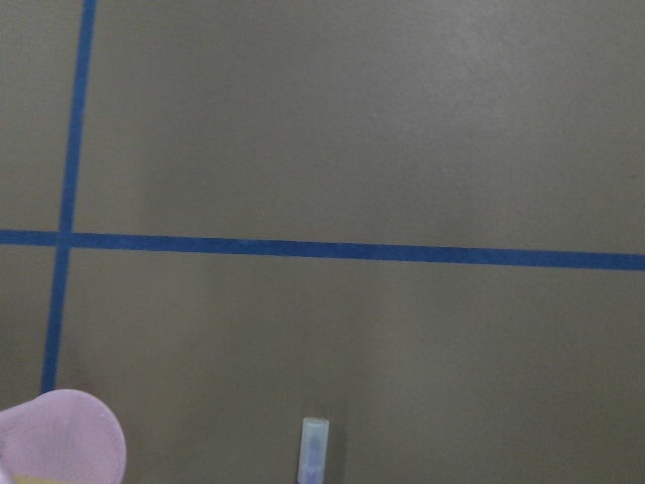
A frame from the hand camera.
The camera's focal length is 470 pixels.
[request] Depth to the spot at [135, 213], please. [cm] Just the number.
[reply] 31.0
[request] How much distance lies between the spot at [135, 213] and the spot at [195, 113], point to point in cm? Just the number.
[reply] 7.8
[request] Camera-to-spot at [195, 113] range in cm? Just the number.
[reply] 31.2
